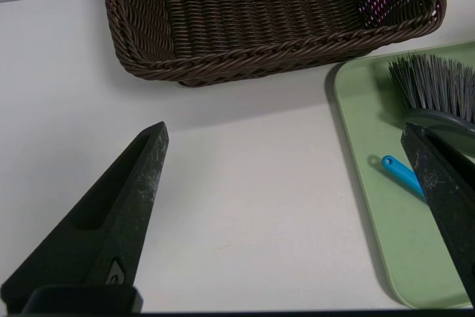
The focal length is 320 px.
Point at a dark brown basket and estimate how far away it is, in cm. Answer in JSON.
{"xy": [266, 17], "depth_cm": 38.4}
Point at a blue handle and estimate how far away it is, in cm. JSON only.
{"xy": [402, 174], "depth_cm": 31.7}
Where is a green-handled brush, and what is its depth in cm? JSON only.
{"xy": [468, 105], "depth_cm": 31.3}
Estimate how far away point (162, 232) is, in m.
0.317
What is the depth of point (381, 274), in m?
0.307
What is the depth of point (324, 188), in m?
0.333
